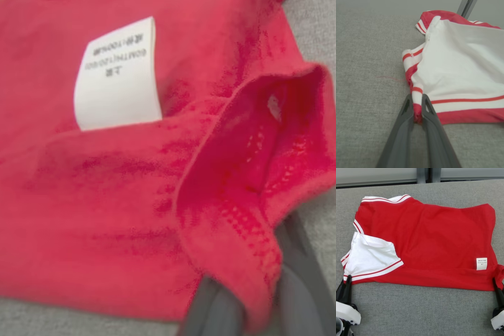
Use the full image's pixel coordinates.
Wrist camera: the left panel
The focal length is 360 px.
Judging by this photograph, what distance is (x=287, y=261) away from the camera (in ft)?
0.23

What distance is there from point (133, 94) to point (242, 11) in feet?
0.21

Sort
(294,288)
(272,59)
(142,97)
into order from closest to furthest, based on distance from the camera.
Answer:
(294,288)
(142,97)
(272,59)

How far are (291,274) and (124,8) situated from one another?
0.19 meters

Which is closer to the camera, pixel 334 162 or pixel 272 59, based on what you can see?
pixel 334 162

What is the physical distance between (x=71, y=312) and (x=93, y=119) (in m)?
0.06

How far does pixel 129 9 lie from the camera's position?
0.21 meters

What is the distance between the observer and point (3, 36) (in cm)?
26.1

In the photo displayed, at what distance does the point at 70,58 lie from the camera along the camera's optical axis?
209 mm

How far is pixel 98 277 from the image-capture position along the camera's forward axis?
10.7 centimetres

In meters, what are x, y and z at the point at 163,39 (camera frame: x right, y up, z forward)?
(-0.002, 0.052, 0.145)

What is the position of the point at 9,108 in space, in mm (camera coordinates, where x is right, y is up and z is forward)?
(-80, 31, 207)

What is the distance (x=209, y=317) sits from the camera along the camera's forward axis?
0.07 meters

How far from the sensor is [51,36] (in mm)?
232

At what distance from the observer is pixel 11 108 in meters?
0.21

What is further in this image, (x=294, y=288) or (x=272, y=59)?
(x=272, y=59)

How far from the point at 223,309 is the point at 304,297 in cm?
1.6
